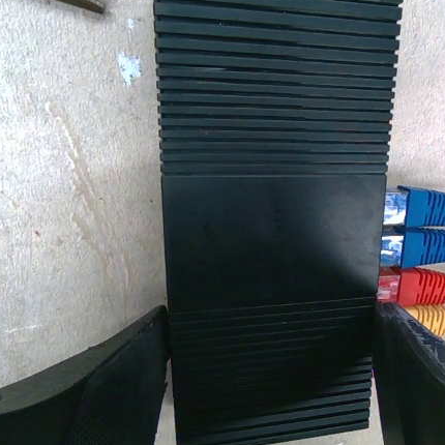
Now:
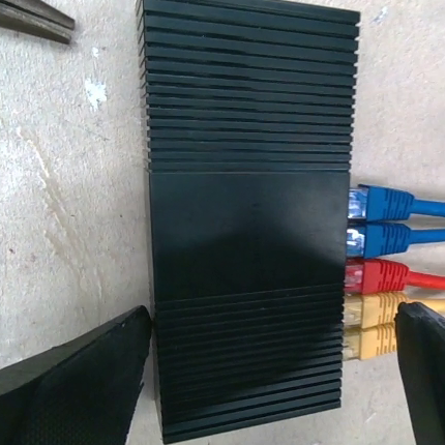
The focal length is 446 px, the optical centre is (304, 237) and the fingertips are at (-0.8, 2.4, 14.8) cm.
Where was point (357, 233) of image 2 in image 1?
[394, 240]
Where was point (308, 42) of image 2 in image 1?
[341, 28]
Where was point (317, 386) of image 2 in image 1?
[343, 405]
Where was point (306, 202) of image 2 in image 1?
[336, 208]
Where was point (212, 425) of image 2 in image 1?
[230, 441]
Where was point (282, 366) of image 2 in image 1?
[306, 383]
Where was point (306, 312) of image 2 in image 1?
[334, 327]
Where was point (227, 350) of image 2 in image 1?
[251, 361]
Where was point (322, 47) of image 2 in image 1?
[357, 32]
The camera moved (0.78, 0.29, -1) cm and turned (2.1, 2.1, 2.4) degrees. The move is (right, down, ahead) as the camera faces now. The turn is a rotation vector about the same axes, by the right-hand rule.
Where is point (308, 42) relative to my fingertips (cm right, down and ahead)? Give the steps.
Same point in image 1: (341, 28)
Lens distortion: small
Corrected for the turn = (341, 28) rotated by (-2.1, -2.1, -2.4) degrees = (316, 47)
Parallax in x = 316 - 308 = 8 px, too small to triangulate
Estimated depth ≈ 13.5 cm
Right of the camera = (x - centre x) · depth / focal length = (308 - 304) · 13.5 / 446 = 0.1 cm
Down from the camera = (y - centre y) · depth / focal length = (42 - 237) · 13.5 / 446 = -5.9 cm
From the fingertips = (right, down, depth) - fingertips = (0.1, -5.9, 13.5) - (-0.8, 2.4, 14.8) = (0.9, -8.3, -1.3) cm
Would closing now pinch that exact spot? no
